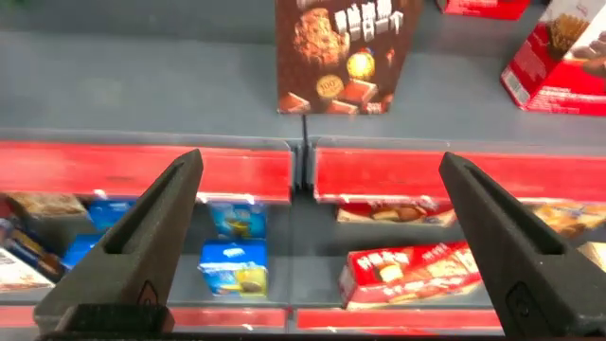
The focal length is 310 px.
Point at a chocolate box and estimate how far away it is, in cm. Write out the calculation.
Position in the image: (344, 38)
Opposite edges: (277, 57), (404, 57)
Apparent size = 404 - 277 = 127 px
Physical size ≈ 8.8 cm
Depth = focal length · physical size / apparent size = 310 · 8.8 / 127 = 21.5 cm
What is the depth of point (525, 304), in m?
0.076
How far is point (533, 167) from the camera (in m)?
0.244
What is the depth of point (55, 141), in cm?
23.1
